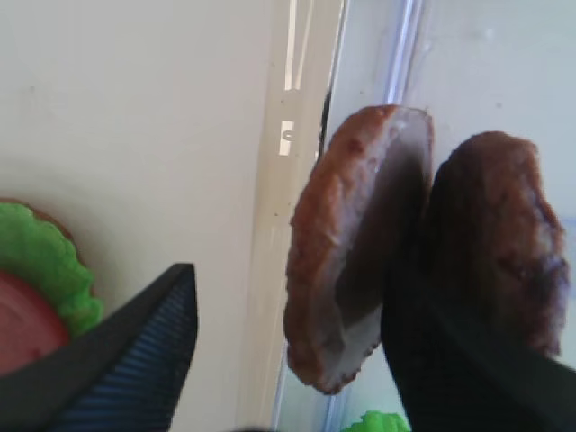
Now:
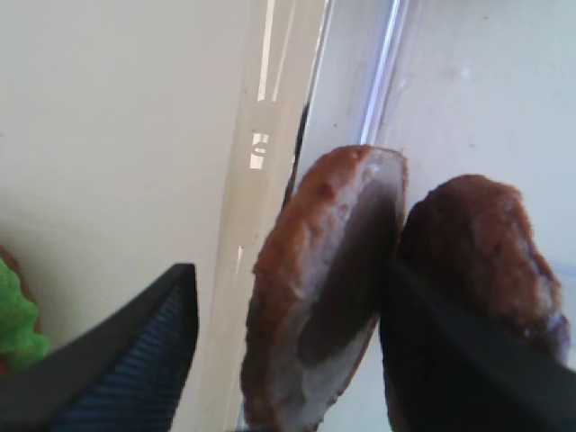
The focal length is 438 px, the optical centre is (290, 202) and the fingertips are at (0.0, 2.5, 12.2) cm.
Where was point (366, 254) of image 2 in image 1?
[397, 209]
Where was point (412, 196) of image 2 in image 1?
[439, 157]
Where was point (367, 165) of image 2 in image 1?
[394, 121]
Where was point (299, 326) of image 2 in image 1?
[336, 271]
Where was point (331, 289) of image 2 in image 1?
[364, 238]
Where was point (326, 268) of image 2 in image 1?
[358, 218]
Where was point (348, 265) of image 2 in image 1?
[380, 219]
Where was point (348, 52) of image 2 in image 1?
[371, 20]
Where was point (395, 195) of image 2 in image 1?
[422, 156]
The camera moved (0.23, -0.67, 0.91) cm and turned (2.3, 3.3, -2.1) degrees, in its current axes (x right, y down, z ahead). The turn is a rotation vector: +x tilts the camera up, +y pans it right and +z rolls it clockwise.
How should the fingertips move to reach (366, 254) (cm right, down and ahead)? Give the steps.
Same point in image 1: (397, 209)
Lens distortion: small
Without the rotation = (397, 209) rotated by (-2.3, -3.3, 2.1) degrees = (370, 230)
Parallax in y = 230 − 254 = -24 px
Pixels from centre = 230 − 202 = 28 px
Depth = (focal length × move down − pixels from centre × move ahead) ÷ parallax = (438 × (-0.67) − 28 × 0.91) ÷ (-24) = (-293.46 − 25.48) ÷ (-24) = -318.94 ÷ (-24) = 13.3 cm
Right of the camera = (x − centre x) × depth ÷ focal length = (366 − 290) × 13.3 ÷ 438 = 2.3 cm
Down from the camera = (y − centre y) × depth ÷ focal length = (254 − 202) × 13.3 ÷ 438 = 1.6 cm
From the fingertips = (right, down, depth) − fingertips = (2.3, 1.6, 13.3) − (0.0, 2.5, 12.2) = (2.3, -0.9, 1.1) cm
If I closed now, would that point be between the fingertips? maybe
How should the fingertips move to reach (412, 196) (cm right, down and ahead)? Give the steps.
Same point in image 1: (439, 157)
Lens distortion: small
Without the rotation = (439, 157) rotated by (-2.3, -3.3, 2.1) degrees = (412, 180)
Parallax in y = 180 − 196 = -16 px
Pixels from centre = 180 − 202 = -22 px
Depth = (focal length × move down − pixels from centre × move ahead) ÷ parallax = (438 × (-0.67) − (-22) × 0.91) ÷ (-16) = (-293.46 − (-20.02)) ÷ (-16) = -273.44 ÷ (-16) = 17.1 cm
Right of the camera = (x − centre x) × depth ÷ focal length = (412 − 290) × 17.1 ÷ 438 = 4.8 cm
Down from the camera = (y − centre y) × depth ÷ focal length = (196 − 202) × 17.1 ÷ 438 = -0.2 cm
From the fingertips = (right, down, depth) − fingertips = (4.8, -0.2, 17.1) − (0.0, 2.5, 12.2) = (4.8, -2.7, 4.9) cm
If I closed now, would that point be between the fingertips? no
